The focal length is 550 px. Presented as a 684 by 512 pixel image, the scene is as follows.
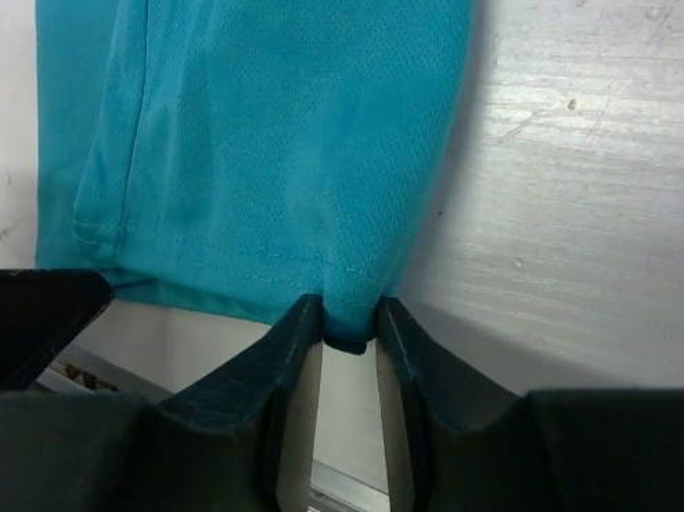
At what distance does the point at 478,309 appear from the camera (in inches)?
5.97

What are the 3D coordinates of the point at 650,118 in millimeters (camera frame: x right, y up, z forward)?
(73, 33, 126)

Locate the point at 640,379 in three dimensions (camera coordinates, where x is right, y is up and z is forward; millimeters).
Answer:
(72, -30, 132)

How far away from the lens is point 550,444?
1.23 inches

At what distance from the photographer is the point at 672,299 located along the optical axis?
0.416ft

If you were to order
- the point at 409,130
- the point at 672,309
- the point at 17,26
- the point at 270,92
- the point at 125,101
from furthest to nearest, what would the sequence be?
the point at 17,26 → the point at 125,101 → the point at 270,92 → the point at 409,130 → the point at 672,309

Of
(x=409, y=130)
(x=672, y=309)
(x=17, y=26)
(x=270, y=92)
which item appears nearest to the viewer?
(x=672, y=309)

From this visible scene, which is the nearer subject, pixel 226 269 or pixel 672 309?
pixel 672 309

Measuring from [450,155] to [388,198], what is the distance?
0.85 inches

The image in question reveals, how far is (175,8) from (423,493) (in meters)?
0.20

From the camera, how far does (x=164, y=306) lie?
8.56 inches

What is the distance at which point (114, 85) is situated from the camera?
0.700 ft

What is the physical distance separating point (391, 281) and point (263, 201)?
0.05 m

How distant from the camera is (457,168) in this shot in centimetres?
15.2

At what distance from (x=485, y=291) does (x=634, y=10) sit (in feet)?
0.26

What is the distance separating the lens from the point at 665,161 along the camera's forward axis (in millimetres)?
125

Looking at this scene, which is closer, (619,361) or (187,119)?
(619,361)

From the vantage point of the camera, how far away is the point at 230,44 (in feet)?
0.59

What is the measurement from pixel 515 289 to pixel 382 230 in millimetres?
39

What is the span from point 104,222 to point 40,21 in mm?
104

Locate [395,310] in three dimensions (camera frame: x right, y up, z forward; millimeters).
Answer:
(12, -13, 128)

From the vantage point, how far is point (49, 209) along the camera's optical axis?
0.811ft

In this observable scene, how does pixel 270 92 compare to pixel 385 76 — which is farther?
pixel 270 92
